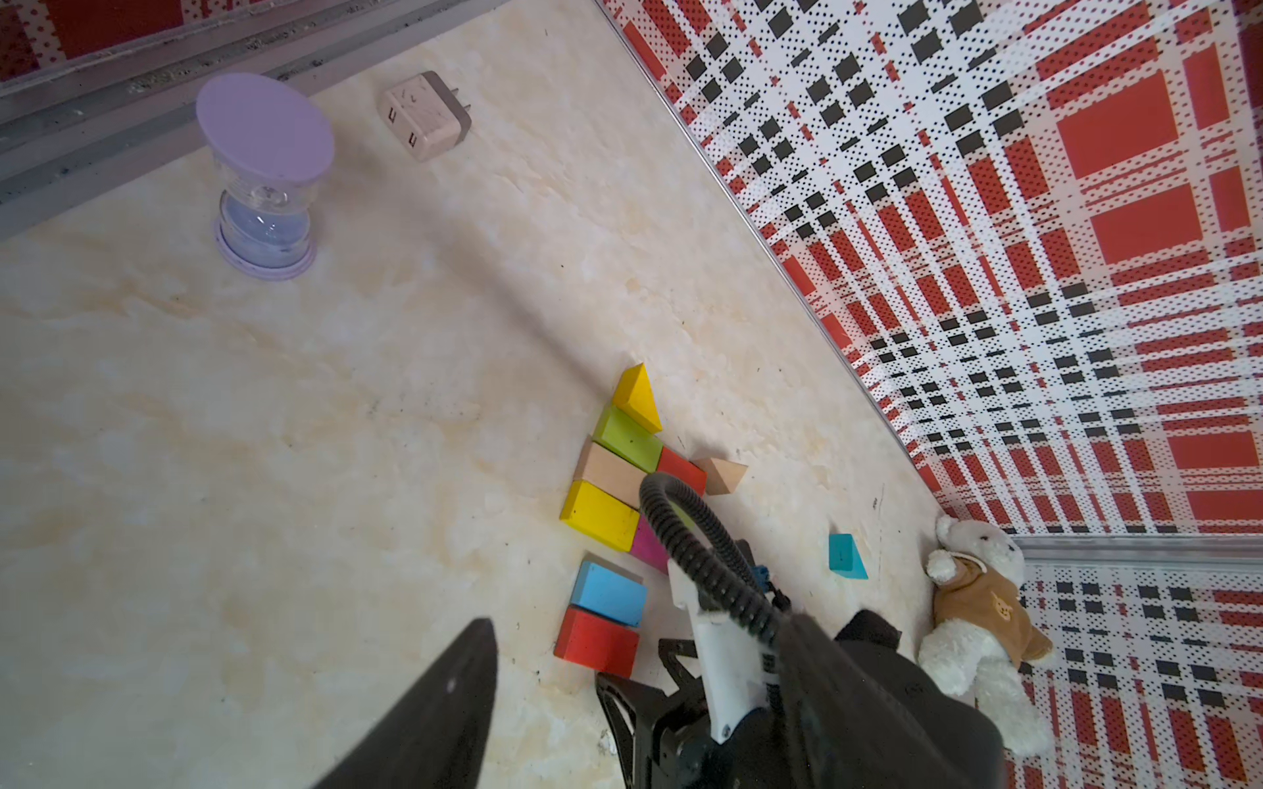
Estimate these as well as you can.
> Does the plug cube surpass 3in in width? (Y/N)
N.
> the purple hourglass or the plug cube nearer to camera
The purple hourglass.
